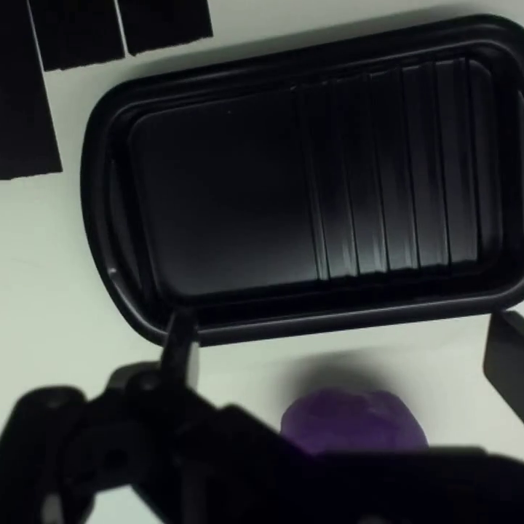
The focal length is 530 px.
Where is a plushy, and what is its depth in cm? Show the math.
Pixel: (352, 422)
Edge pixels: (281, 422), (414, 417)
Apparent span = sqrt((414 - 281)^2 + (422 - 417)^2) = 133 px
Real span ≈ 7.8 cm
Distance from the camera = focal length * real span / apparent span = 530 * 7.8 / 133 = 31.1 cm
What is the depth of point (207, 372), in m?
0.35
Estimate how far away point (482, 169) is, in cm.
29.8
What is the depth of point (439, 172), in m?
0.30
